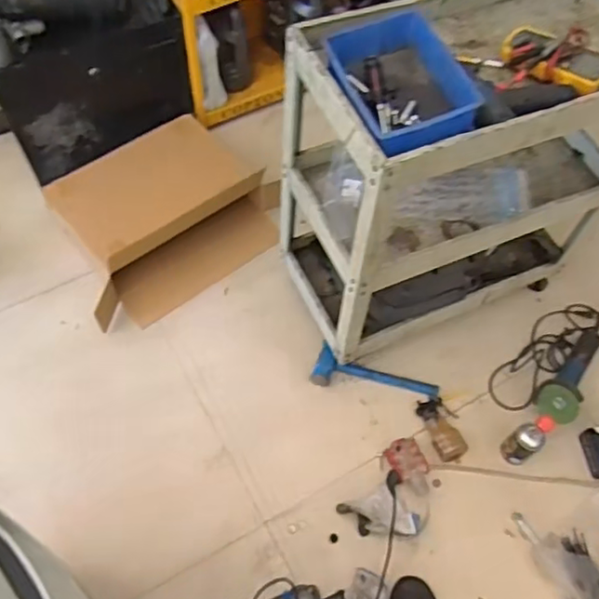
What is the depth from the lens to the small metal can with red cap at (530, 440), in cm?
134.3
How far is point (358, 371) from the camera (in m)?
1.45
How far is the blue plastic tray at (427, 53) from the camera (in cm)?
98.9
